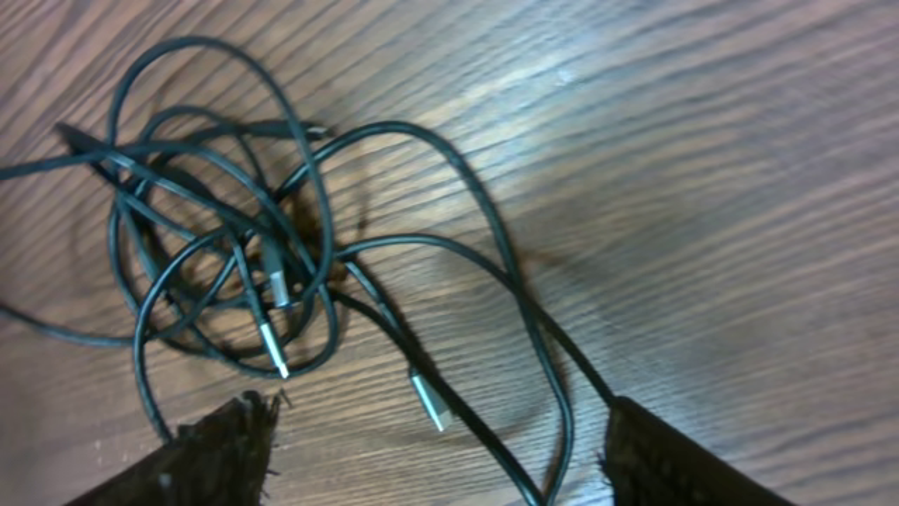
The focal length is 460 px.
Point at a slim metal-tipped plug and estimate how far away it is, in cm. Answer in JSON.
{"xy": [436, 406], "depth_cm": 20.1}
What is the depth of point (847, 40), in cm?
14.2
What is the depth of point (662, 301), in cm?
17.1
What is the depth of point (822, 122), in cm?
14.7
